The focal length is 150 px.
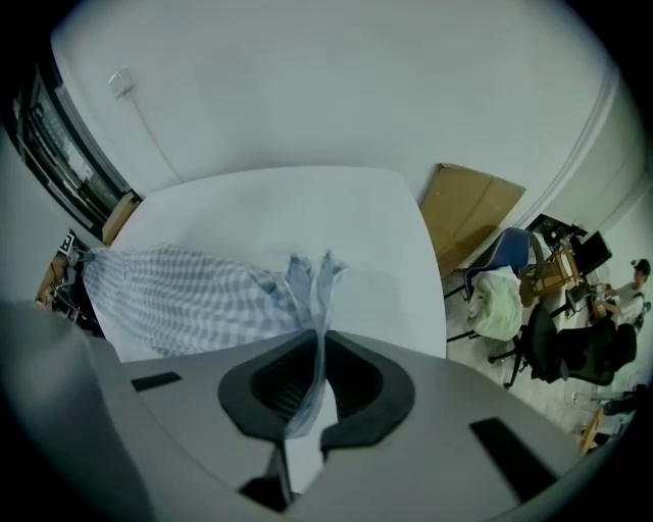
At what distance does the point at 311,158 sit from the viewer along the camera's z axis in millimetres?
465

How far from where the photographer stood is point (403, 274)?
21.1cm

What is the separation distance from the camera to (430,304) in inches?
7.20

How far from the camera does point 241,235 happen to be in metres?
0.28

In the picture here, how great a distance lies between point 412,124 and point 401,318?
53.1cm

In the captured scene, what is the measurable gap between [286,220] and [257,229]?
5.9 centimetres

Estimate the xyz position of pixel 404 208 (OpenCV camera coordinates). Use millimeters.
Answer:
(160, -93, 277)

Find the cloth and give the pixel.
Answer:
(174,296)

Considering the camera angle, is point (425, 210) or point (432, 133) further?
point (425, 210)

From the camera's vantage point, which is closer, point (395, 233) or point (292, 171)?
point (395, 233)

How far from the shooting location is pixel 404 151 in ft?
1.37

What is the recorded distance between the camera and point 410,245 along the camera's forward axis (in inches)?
9.18

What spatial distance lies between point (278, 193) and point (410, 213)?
290 mm

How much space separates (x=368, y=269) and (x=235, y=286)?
0.20 metres

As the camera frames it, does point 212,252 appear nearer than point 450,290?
Yes

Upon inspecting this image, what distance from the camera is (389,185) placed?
1.040 feet

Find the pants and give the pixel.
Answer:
(267,310)

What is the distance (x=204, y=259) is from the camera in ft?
0.82

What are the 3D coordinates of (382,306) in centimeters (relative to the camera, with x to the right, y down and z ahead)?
(7.8, 6.8, 19.3)
